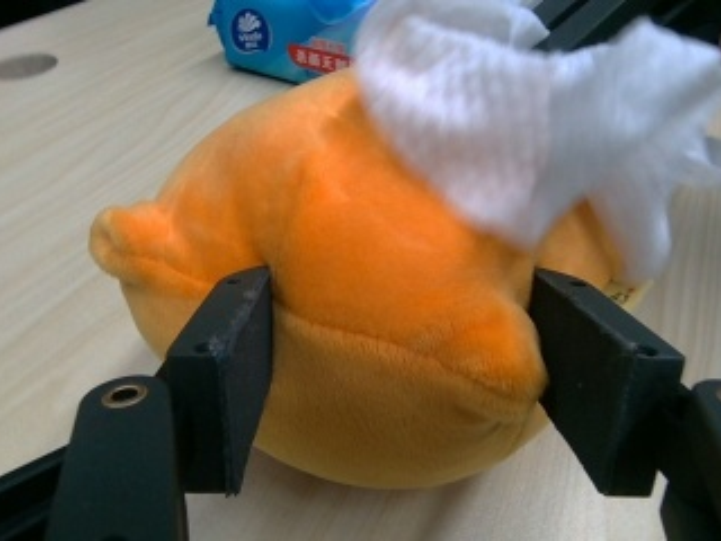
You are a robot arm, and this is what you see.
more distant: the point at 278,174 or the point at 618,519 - The point at 618,519
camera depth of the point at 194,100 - 33 centimeters
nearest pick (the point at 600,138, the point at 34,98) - The point at 600,138
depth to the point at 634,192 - 11 centimeters
